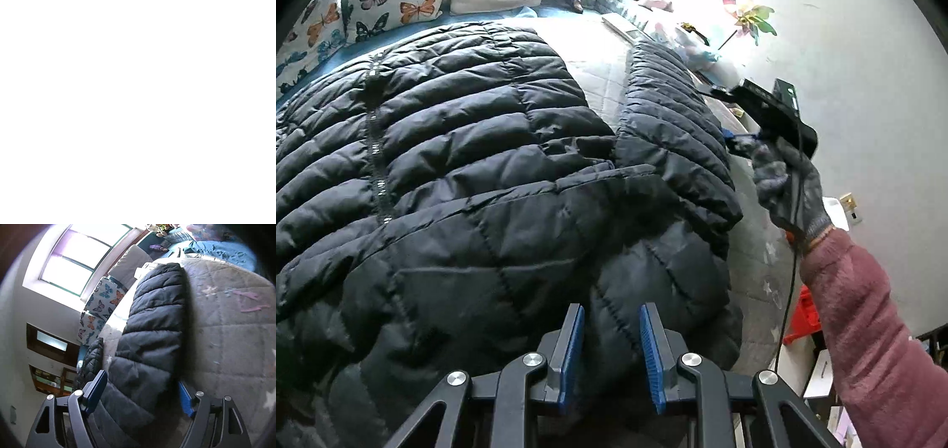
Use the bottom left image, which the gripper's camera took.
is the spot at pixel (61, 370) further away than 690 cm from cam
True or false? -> False
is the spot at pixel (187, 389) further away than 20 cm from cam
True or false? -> False
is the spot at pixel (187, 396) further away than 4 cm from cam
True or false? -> True
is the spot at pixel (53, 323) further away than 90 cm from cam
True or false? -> True
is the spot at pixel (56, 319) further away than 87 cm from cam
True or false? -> True
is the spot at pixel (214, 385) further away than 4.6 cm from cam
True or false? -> True
